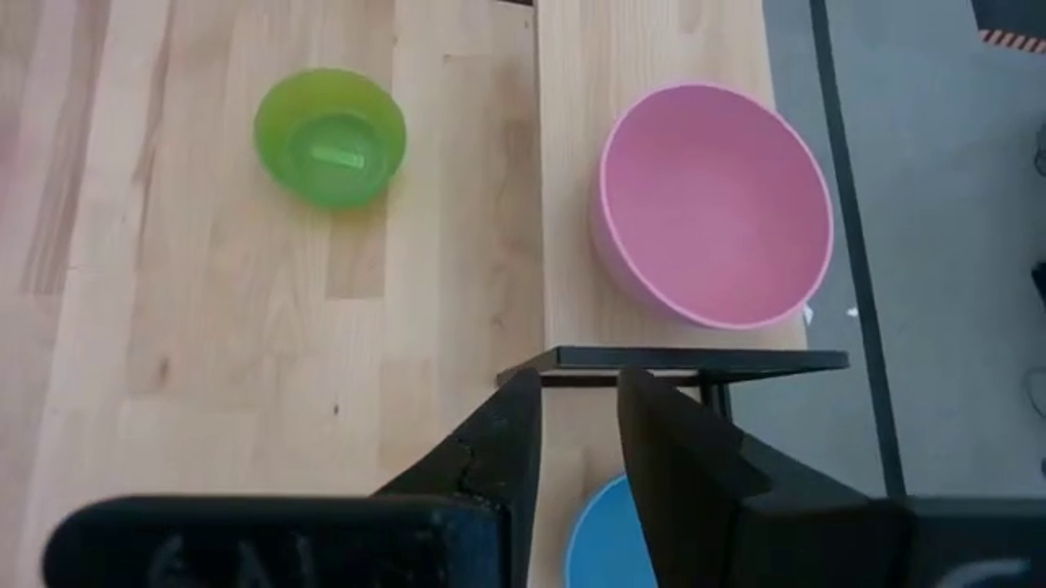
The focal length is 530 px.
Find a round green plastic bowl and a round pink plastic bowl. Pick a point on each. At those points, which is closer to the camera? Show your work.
Round green plastic bowl: at (329, 120), depth ≈ 47.2 cm
Round pink plastic bowl: at (710, 204), depth ≈ 35.9 cm
Compare the depths: 35.9 < 47.2
Closer to the camera: round pink plastic bowl
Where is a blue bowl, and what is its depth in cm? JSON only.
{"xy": [608, 557], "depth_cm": 44.0}
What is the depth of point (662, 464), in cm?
8.0
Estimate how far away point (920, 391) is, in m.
1.60
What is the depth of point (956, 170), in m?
1.85
